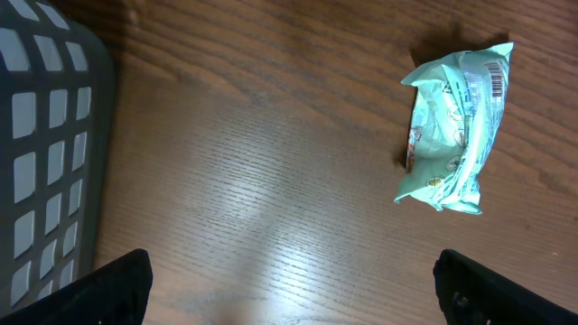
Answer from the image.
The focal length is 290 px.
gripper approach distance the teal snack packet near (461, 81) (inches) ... 4.5
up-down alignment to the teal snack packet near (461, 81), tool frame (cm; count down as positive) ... -3.8
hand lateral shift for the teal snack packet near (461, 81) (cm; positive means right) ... 10.7
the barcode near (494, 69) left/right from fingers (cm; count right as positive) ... 13.4
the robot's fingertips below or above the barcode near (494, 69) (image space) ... below
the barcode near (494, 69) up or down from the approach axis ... up
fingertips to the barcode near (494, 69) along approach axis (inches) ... 5.0
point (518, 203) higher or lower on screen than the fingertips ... higher
